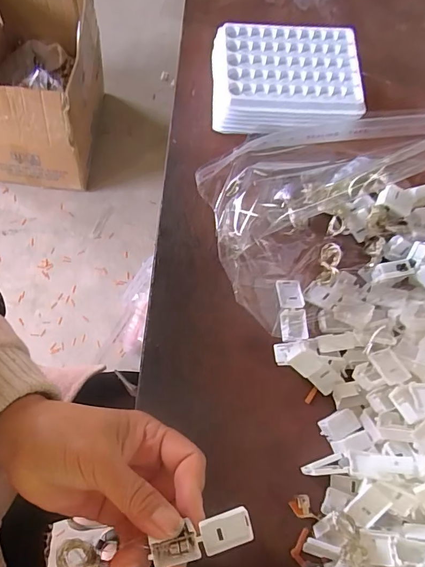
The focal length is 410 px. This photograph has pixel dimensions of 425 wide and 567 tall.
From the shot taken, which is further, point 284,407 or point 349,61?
point 349,61

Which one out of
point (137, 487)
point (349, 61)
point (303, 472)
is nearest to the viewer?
point (137, 487)

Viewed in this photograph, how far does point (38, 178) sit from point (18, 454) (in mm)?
1062

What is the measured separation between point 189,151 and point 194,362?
8.01 inches

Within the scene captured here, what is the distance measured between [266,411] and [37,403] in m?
0.17

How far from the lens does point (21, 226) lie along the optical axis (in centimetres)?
112.5

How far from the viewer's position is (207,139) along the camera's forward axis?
0.41m

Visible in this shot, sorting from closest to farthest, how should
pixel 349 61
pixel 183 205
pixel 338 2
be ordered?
pixel 183 205 < pixel 349 61 < pixel 338 2

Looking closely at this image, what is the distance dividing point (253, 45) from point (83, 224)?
841 mm

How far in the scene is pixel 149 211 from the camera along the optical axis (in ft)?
3.94

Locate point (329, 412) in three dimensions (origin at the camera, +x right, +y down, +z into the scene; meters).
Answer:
(0.091, 0.104, 0.329)

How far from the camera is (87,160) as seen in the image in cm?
112.0

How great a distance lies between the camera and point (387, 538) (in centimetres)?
27.4

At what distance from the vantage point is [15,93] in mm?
932

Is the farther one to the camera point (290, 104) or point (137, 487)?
point (290, 104)

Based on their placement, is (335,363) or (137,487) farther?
(335,363)

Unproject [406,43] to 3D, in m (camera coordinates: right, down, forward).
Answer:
(0.207, -0.256, 0.527)

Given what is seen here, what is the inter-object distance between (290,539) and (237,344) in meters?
0.15

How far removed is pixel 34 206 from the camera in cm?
115.4

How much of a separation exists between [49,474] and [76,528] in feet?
1.92

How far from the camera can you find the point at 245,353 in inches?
13.25

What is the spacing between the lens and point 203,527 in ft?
0.67

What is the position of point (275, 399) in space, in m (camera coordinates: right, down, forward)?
(0.047, 0.093, 0.320)
